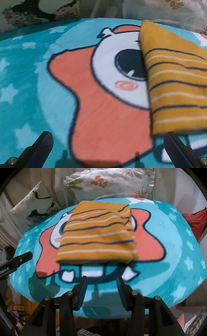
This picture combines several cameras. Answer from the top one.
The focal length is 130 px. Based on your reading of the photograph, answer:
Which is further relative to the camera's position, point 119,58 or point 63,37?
point 63,37

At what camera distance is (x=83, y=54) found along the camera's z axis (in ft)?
0.97

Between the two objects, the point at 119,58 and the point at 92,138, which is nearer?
the point at 92,138

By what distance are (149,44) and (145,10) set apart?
0.647ft

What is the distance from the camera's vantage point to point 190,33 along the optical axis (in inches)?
15.31

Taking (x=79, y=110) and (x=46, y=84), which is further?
(x=46, y=84)

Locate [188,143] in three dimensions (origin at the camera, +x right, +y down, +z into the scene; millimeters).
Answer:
(153, 104, 182)

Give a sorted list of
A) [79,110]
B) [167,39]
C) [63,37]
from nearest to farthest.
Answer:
1. [79,110]
2. [167,39]
3. [63,37]

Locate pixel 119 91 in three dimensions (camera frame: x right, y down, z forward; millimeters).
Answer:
(29, 14, 242)

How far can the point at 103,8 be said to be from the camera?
42.3cm

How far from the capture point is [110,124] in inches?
8.11

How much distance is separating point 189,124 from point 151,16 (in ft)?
1.22

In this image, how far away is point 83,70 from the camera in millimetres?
271

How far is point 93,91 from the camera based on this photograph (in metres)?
0.24

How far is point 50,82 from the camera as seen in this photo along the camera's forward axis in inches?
9.97

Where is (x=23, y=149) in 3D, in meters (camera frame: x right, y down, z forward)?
(-0.141, 0.109, 0.175)

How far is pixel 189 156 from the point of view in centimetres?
6.1

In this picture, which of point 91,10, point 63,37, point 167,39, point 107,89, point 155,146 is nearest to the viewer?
point 155,146

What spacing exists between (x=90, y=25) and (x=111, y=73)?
0.666 ft

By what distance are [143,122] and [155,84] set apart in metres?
0.07

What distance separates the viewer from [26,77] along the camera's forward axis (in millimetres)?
261

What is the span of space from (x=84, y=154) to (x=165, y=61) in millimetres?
213

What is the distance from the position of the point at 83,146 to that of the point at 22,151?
11.2 cm
